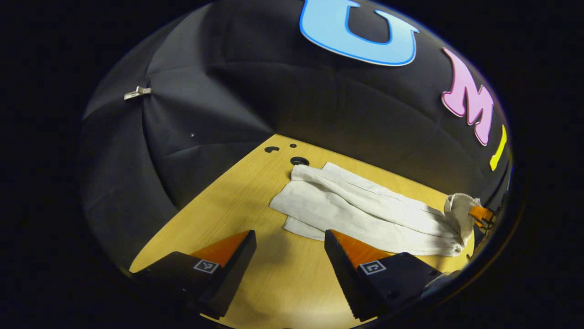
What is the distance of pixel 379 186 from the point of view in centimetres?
35.0

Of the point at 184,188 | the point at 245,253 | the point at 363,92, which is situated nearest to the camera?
the point at 245,253

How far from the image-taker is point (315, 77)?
0.292 meters

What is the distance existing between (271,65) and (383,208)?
48.9 cm

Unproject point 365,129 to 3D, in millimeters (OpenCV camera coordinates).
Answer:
(208, -124, 358)

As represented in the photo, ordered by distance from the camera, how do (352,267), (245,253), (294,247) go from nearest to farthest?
(352,267)
(245,253)
(294,247)

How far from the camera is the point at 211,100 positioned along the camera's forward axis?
1.212 ft

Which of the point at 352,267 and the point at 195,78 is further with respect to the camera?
the point at 195,78

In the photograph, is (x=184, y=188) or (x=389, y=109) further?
(x=184, y=188)

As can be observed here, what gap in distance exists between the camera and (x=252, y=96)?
381 millimetres

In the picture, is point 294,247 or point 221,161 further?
point 221,161

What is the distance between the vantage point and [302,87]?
1.062 ft

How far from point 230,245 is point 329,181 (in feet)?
0.872

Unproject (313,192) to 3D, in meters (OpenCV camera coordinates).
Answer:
(0.048, 0.058, 0.308)

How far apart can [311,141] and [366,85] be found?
26.8 cm

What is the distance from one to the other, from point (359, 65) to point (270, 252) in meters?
0.458

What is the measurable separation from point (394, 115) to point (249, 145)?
477mm

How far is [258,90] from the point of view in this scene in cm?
36.1

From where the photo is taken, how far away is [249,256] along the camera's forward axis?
108 millimetres

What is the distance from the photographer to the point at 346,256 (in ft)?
0.277

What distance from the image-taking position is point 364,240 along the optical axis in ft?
0.719

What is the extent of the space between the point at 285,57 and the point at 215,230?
1.466ft

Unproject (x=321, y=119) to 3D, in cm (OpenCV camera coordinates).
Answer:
(8.7, -15.7, 38.8)
